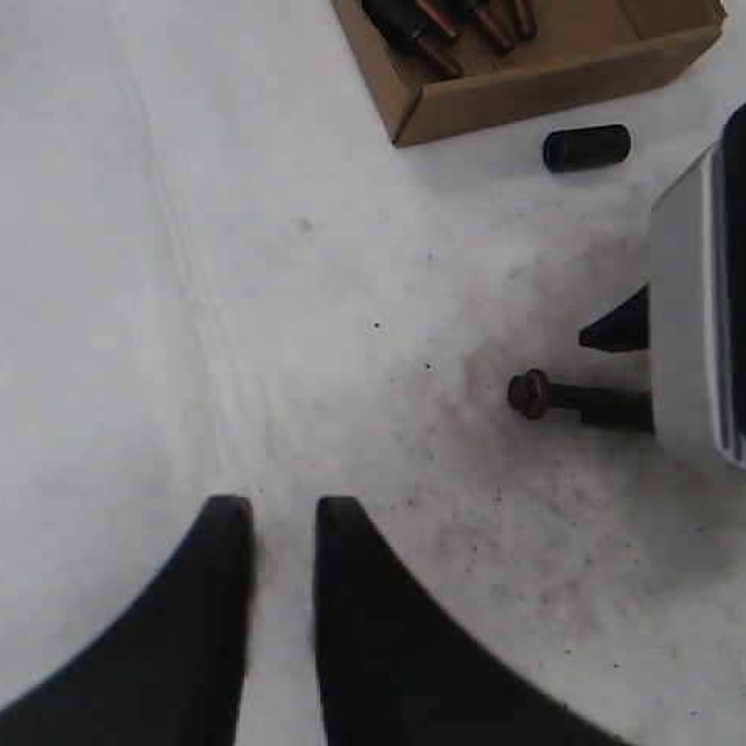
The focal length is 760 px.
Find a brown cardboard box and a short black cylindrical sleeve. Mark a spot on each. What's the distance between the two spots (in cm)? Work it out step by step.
Brown cardboard box: at (515, 97), depth ≈ 34.5 cm
Short black cylindrical sleeve: at (588, 148), depth ≈ 34.7 cm
Gap in the image plane ≈ 4.0 cm
Depth gap = 34.7 − 34.5 = 0.2 cm
Straight-line distance = √(gap in the image plane² + depth gap²) = √(4.0² + 0.2²) = 4.0 cm
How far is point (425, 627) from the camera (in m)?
0.081
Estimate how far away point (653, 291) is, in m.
0.172
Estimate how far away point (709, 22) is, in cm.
35.4
